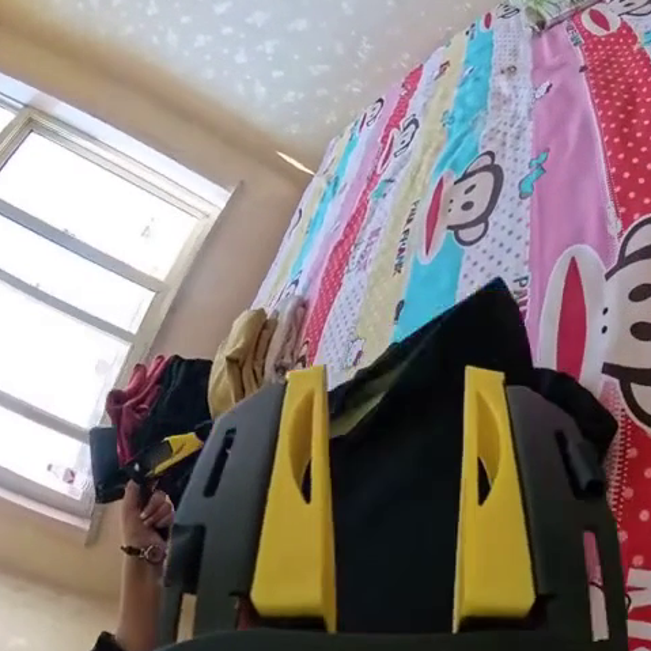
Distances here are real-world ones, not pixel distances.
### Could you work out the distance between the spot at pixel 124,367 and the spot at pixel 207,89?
133.9 cm

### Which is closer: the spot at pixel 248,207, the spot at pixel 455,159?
the spot at pixel 455,159

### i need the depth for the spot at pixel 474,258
45.9 cm

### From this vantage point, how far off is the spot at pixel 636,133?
29.5 cm

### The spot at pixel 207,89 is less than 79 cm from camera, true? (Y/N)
N

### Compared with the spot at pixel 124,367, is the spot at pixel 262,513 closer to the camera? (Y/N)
Y

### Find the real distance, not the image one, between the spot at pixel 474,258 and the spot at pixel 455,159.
26.2 cm

